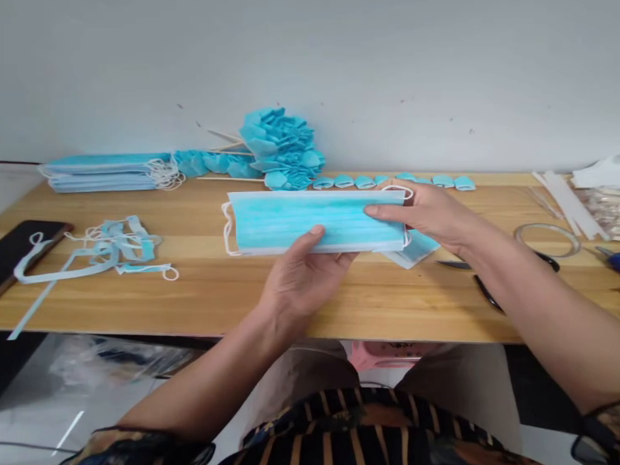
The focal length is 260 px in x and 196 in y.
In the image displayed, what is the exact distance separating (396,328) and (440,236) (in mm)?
154

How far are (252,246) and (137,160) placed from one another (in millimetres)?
399

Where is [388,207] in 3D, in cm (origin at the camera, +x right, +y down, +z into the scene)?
(7.6, -3.2, 24.7)

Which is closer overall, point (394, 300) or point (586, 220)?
point (394, 300)

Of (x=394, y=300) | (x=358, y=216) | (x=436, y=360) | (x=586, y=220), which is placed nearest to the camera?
(x=358, y=216)

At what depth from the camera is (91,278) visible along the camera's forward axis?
397 millimetres

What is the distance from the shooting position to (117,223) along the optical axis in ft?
1.510

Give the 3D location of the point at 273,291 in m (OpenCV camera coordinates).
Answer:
(-0.034, 0.075, 0.249)

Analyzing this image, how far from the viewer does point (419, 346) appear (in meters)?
0.627

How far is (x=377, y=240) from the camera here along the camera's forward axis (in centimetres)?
26.8

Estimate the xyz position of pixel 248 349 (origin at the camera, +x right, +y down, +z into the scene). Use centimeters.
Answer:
(-5.6, 14.1, 23.6)

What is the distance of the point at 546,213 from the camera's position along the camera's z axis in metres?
0.365

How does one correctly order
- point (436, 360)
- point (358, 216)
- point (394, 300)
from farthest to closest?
point (436, 360) → point (394, 300) → point (358, 216)

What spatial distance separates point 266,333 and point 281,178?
313 mm

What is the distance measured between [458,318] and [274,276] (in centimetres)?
22.2

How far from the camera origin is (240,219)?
0.914ft

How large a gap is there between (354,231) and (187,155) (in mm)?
403

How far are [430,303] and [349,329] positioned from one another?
0.107 m

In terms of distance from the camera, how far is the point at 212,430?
24.0 centimetres

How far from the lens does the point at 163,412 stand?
228 millimetres

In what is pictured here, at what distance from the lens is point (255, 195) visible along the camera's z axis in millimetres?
278

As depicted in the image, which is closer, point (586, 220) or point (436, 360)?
point (586, 220)
